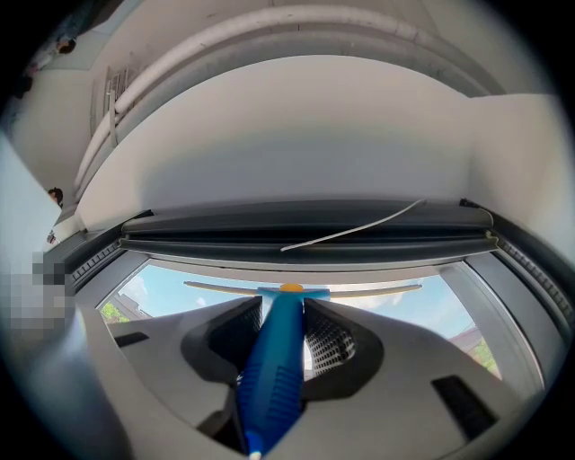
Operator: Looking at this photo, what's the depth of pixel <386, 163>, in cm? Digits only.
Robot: 18.9
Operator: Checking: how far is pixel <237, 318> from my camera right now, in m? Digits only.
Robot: 0.073
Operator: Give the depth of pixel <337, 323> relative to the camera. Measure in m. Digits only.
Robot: 0.067
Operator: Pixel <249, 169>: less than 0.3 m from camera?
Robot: Yes
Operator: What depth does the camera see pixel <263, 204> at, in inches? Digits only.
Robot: 10.2
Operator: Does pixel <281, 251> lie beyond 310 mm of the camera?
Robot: No
